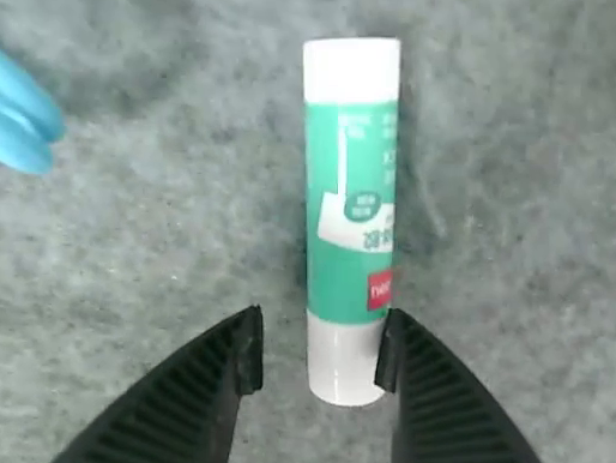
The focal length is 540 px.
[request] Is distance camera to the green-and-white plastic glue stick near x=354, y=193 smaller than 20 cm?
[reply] Yep
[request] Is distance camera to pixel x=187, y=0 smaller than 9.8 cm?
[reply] Nope
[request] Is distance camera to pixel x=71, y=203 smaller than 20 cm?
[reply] Yep
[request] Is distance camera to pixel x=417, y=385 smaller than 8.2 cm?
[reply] Nope
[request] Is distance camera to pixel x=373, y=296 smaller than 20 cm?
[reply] Yep
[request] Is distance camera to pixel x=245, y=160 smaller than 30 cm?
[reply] Yep
